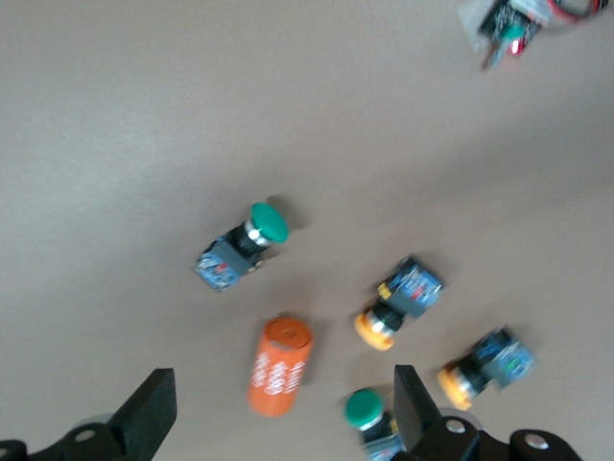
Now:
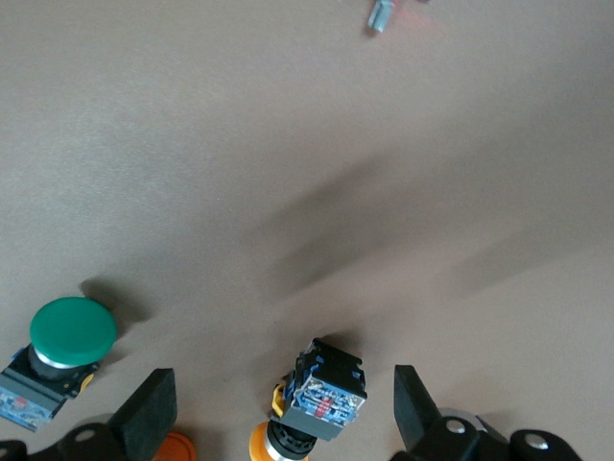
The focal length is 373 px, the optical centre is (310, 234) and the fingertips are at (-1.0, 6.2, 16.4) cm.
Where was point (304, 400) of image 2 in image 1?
[405, 287]
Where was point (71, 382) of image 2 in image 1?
[255, 259]
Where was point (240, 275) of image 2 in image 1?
[373, 203]
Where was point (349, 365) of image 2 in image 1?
[433, 270]
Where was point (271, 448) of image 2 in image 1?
[378, 321]
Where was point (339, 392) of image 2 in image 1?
[428, 283]
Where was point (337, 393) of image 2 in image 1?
[427, 284]
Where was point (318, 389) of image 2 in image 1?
[416, 280]
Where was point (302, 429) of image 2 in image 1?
[400, 309]
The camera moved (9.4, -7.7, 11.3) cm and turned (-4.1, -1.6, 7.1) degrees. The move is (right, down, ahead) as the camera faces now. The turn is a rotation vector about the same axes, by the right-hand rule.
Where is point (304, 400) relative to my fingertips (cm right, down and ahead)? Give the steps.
Same point in image 1: (405, 287)
Lens distortion: small
Without the rotation = (405, 287) rotated by (4.1, 1.6, -7.1) degrees = (420, 248)
Shift in y = 248 - 400 = -152 px
Pixels from centre = 248 - 234 = 14 px
Depth = (focal length × move down - pixels from centre × move ahead) / shift = (373 × (-7.7) - 14 × 11.3) / (-152) = (-2872.1 - 158.2) / (-152) = -3030.3 / (-152) = 19.9 cm
Right of the camera = (x - centre x) × depth / focal length = (304 - 310) × 19.9 / 373 = -0.3 cm
Down from the camera = (y - centre y) × depth / focal length = (400 - 234) × 19.9 / 373 = 8.9 cm
Offset = (right, down, depth) - fingertips = (-0.3, 8.9, 19.9) - (-1.0, 6.2, 16.4) = (0.7, 2.7, 3.5) cm
Is that point where the fingertips would close? no
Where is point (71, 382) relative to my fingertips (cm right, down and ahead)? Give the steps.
Same point in image 1: (255, 259)
Lens distortion: small
Without the rotation = (255, 259) rotated by (4.1, 1.6, -7.1) degrees = (268, 238)
Shift in x = 268 - 71 = 197 px
Pixels from centre = 268 - 310 = -42 px
Depth = (focal length × move right - pixels from centre × move ahead) / shift = (373 × 9.4 - (-42) × 11.3) / 197 = (3506.2 - (-474.6)) / 197 = 3980.8 / 197 = 20.2 cm
Right of the camera ≈ -13.1 cm
Down from the camera ≈ 8.1 cm
Offset = (right, down, depth) - fingertips = (-13.1, 8.1, 20.2) - (-1.0, 6.2, 16.4) = (-12.1, 1.9, 3.8) cm
Is that point where the fingertips would close? no
